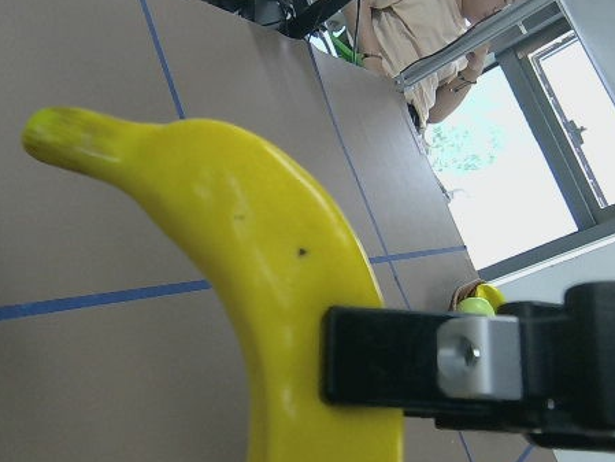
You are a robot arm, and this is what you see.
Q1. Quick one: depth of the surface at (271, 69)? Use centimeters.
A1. 97.2 cm

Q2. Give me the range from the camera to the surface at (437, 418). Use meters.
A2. 0.148 m

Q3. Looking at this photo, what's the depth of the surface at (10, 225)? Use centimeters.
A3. 47.9 cm

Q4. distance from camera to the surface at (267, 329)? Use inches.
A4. 5.8 in

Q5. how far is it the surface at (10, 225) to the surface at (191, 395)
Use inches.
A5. 8.5 in

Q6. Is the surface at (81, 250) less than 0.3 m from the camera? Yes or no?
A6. no

